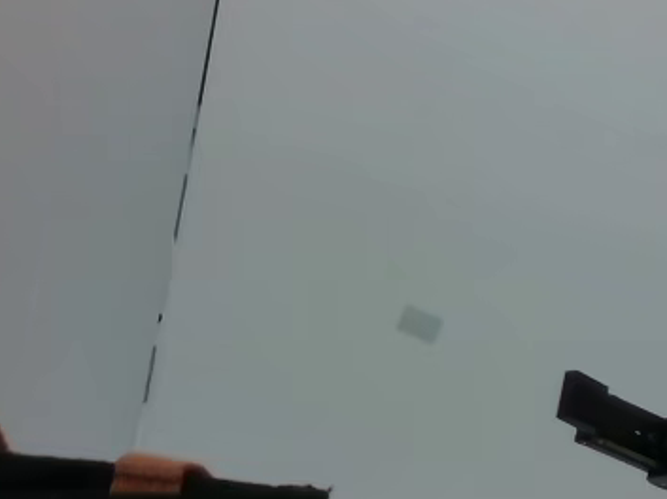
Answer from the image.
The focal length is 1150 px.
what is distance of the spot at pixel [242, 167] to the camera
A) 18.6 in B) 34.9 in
B

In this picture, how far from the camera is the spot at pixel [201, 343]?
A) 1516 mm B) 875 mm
B

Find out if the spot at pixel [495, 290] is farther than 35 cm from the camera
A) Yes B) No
A

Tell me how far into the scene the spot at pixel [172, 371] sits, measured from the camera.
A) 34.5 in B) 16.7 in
A

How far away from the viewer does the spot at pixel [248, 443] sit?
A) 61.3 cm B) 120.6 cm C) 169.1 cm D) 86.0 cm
D

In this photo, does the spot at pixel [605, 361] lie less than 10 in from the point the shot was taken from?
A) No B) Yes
A

